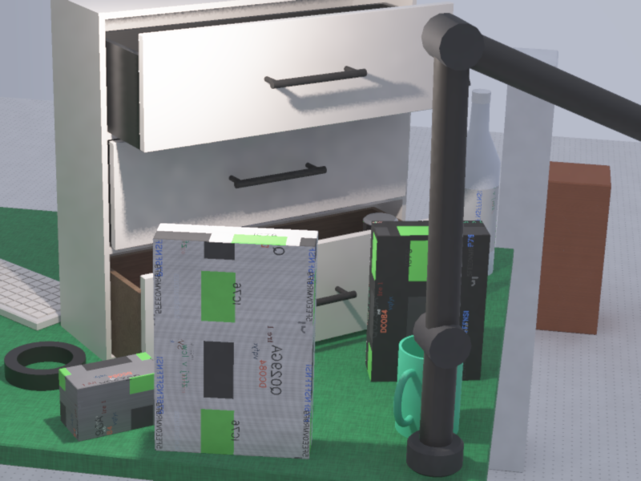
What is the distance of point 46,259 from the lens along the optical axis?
8.120 ft

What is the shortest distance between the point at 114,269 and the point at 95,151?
19.8 centimetres

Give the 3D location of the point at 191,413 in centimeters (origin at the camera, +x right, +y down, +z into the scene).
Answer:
(-15.8, 21.1, 184.7)

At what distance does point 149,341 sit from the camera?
2.01 m

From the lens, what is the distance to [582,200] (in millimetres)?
4463

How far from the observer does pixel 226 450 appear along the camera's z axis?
6.106 feet

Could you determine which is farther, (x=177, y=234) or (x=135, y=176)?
(x=135, y=176)

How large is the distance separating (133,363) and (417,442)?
0.38m

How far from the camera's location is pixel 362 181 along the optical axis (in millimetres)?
2241

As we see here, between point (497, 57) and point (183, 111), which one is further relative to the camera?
point (183, 111)

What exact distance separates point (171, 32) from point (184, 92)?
8.1 cm

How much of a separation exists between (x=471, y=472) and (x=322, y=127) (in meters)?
0.58

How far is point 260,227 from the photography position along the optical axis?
2.37 metres

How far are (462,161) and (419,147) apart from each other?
15.570ft

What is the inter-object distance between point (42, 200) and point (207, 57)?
3820mm

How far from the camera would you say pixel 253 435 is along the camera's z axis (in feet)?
6.08

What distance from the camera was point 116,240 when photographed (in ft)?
6.68

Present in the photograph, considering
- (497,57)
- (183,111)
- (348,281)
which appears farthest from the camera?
(348,281)

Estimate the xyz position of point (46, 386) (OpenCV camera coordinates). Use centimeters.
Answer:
(-36.5, 19.4, 201.4)

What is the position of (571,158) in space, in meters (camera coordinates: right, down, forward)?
(1.055, -0.345, 6.353)

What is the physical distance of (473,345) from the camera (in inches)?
81.35

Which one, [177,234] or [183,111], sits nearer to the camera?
[177,234]

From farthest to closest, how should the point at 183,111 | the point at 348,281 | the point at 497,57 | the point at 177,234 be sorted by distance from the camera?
the point at 348,281 > the point at 183,111 > the point at 177,234 > the point at 497,57
